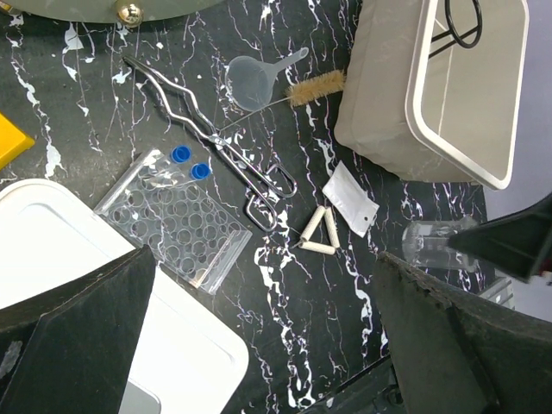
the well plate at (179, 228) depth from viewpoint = 37.0 cm
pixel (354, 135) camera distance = 46.8 cm
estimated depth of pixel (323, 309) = 48.5 cm
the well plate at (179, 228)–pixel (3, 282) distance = 15.1 cm
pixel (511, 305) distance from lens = 77.8 cm
